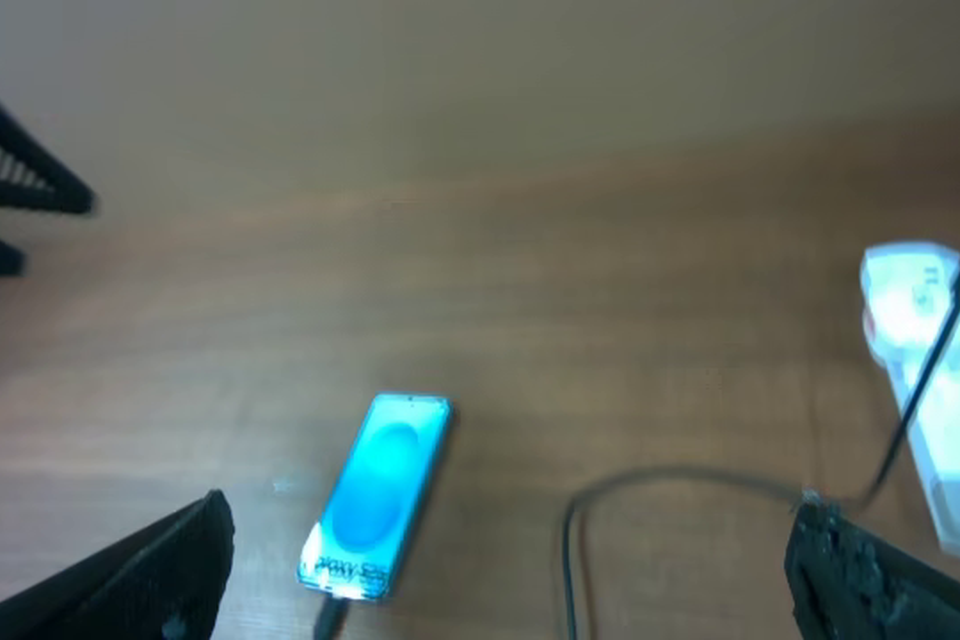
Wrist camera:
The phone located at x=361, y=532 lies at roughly 14.9 inches from the camera.
